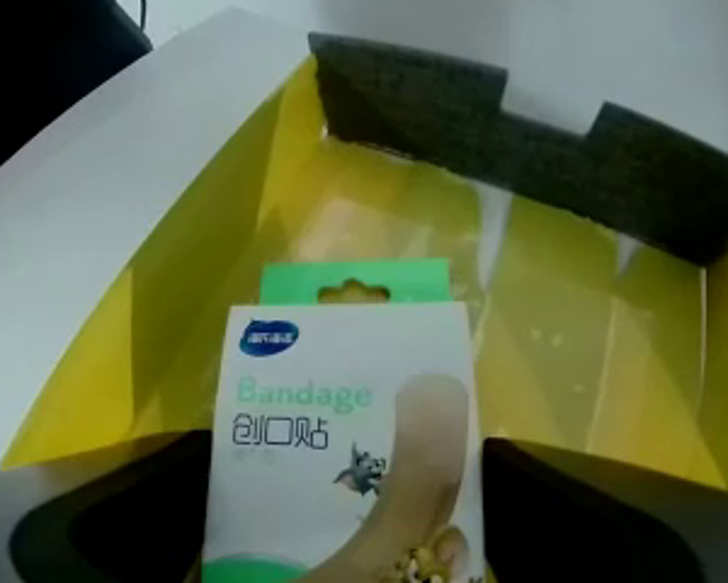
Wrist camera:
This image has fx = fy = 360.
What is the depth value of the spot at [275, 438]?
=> 86 mm.
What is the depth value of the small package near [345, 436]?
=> 86 mm.
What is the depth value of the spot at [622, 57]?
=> 209 mm.
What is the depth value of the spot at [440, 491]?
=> 81 mm.
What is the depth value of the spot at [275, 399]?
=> 90 mm.
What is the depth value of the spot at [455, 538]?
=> 76 mm.
